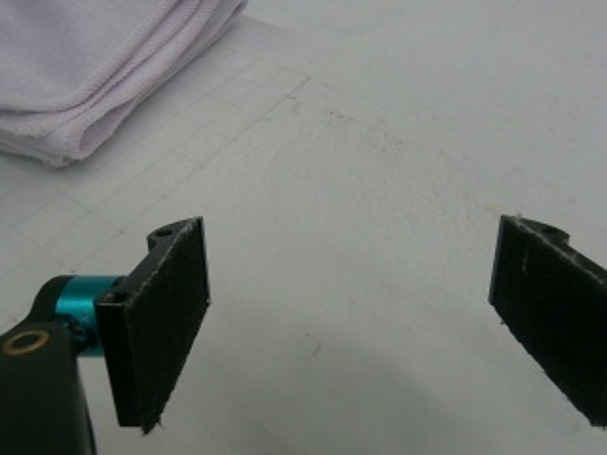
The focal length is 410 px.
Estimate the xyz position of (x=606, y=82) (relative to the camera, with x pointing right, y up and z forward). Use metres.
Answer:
(0.182, 0.087, 0.244)

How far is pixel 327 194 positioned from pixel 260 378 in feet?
0.279

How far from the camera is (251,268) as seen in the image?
0.158 m

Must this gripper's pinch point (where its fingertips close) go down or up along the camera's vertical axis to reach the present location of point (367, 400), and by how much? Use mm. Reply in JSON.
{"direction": "down", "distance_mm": 47}

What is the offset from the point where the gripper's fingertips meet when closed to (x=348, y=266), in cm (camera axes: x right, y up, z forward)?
(0.7, -0.9, 4.6)

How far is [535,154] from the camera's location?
0.660 ft

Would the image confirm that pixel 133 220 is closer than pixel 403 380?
No

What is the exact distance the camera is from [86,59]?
192 millimetres

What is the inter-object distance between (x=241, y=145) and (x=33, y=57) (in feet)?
0.345

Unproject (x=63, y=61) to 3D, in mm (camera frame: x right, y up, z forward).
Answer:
(-113, 78, 193)

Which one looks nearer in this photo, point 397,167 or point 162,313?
point 162,313

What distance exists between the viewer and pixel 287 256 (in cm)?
16.2

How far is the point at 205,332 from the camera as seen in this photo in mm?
141

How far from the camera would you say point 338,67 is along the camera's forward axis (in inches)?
9.97

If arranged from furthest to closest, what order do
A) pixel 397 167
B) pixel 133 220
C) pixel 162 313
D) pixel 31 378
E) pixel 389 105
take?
pixel 389 105 > pixel 397 167 > pixel 133 220 > pixel 162 313 > pixel 31 378

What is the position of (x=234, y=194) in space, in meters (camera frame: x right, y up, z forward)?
(-0.031, 0.015, 0.183)

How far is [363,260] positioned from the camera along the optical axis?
0.160 m

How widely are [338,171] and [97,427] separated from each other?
13.5cm

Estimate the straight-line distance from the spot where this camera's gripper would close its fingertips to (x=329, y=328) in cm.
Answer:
4.1

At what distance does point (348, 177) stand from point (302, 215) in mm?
31

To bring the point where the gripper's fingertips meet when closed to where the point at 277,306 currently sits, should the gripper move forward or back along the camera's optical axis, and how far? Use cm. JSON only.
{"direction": "forward", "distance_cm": 3.6}

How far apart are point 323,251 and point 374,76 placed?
0.135m

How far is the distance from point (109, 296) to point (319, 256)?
0.102m

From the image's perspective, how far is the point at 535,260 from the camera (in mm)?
84

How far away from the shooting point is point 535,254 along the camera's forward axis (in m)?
0.084

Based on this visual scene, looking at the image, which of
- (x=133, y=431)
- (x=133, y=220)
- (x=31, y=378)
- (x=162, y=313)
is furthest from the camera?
(x=133, y=220)
